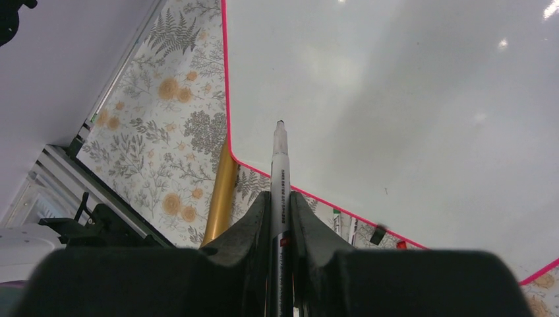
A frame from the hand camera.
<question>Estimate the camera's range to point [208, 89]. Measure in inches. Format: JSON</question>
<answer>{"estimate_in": 20.6}</answer>
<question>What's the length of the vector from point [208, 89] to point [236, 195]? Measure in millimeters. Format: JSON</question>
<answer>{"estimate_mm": 202}</answer>
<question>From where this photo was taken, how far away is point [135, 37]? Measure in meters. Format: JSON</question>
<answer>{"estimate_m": 0.596}</answer>
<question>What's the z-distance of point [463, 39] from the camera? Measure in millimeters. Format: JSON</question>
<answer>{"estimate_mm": 223}</answer>
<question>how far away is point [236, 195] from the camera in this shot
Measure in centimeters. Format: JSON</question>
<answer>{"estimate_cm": 47.9}</answer>
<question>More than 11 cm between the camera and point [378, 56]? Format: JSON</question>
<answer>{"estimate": true}</answer>
